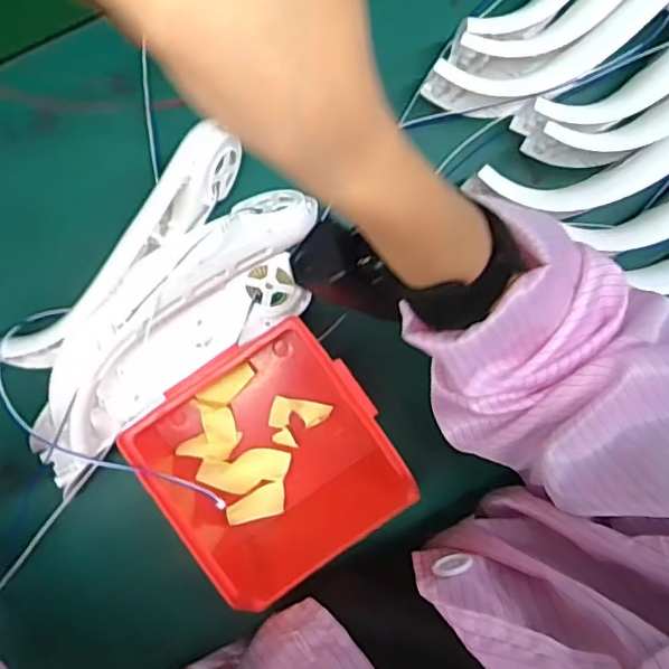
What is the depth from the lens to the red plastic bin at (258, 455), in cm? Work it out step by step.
Edge pixels: (176, 533), (368, 396)
Real size parallel to the image plane: about 14.3 cm
Apparent size = sqrt((368 - 176)^2 + (533 - 396)^2) = 236 px
Focal length: about 660 px
Depth = focal length * real size / apparent size = 660 * 14.3 / 236 = 40.0 cm
